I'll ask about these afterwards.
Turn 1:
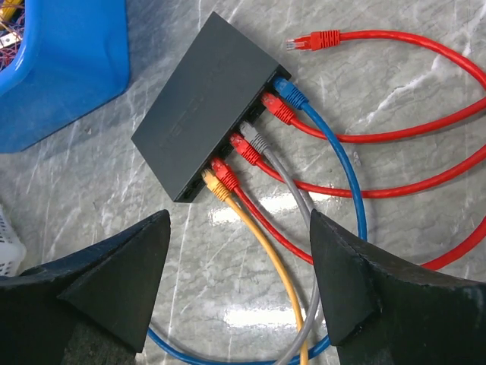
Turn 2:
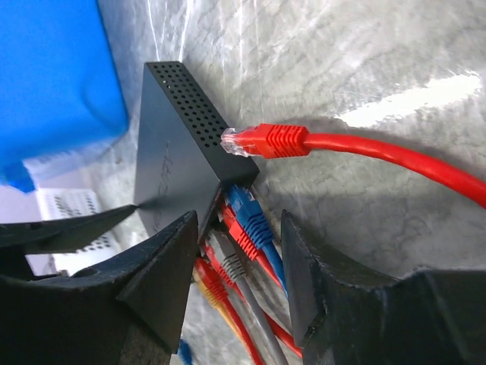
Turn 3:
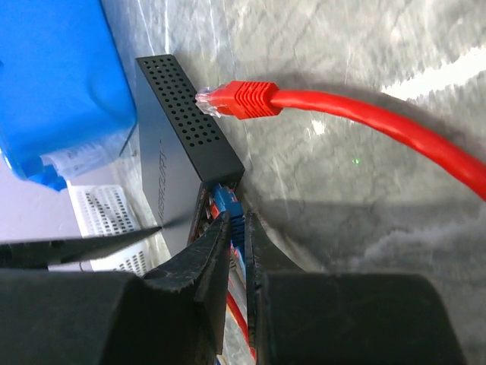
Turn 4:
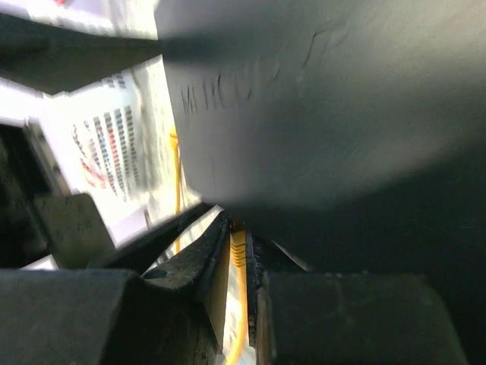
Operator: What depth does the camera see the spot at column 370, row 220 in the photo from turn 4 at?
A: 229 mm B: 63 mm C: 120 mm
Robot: B: 63 mm
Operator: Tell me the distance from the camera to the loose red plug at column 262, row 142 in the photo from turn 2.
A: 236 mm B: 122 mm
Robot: B: 122 mm
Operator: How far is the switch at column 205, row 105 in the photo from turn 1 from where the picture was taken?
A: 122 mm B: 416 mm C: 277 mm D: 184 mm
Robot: C: 277 mm
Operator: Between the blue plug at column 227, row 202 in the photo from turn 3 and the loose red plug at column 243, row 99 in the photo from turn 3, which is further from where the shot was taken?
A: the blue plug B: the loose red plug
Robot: A: the blue plug
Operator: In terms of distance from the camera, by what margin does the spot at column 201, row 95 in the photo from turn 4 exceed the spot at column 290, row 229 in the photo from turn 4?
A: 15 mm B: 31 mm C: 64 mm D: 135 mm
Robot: B: 31 mm
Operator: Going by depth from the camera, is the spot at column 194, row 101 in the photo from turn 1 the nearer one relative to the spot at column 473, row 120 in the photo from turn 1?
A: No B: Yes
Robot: A: No
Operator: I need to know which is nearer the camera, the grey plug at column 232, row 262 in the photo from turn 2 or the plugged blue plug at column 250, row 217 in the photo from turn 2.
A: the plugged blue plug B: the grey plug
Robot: A: the plugged blue plug
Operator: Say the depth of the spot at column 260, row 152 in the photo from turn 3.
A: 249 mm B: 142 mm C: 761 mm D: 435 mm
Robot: B: 142 mm
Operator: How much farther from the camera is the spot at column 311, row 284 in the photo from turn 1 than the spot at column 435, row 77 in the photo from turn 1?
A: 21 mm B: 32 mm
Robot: B: 32 mm
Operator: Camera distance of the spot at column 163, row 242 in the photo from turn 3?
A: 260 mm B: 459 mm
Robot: B: 459 mm
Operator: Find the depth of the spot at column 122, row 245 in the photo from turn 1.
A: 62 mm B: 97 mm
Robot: B: 97 mm
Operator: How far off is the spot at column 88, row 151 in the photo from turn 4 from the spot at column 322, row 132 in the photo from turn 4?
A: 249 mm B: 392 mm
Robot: B: 392 mm
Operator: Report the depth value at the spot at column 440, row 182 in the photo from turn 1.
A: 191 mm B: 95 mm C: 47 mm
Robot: A: 191 mm
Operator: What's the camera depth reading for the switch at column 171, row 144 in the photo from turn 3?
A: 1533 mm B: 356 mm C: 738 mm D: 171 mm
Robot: D: 171 mm
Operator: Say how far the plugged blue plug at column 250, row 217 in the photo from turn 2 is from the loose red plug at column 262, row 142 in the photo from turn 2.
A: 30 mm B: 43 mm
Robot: B: 43 mm
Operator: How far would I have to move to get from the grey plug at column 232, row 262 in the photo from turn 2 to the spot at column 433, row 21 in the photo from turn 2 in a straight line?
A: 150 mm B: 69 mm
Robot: A: 150 mm
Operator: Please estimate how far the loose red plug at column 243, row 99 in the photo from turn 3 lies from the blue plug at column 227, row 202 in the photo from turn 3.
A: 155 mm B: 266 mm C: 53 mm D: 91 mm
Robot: C: 53 mm
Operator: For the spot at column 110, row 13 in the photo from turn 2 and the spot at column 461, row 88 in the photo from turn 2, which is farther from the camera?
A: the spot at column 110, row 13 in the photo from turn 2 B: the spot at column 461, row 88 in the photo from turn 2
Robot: A: the spot at column 110, row 13 in the photo from turn 2
